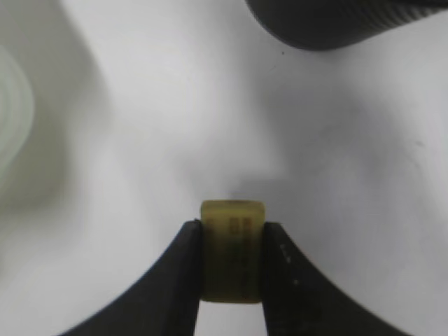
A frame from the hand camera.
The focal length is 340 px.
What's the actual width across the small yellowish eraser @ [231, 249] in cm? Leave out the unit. 1.8
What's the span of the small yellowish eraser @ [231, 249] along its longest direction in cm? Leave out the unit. 3.3
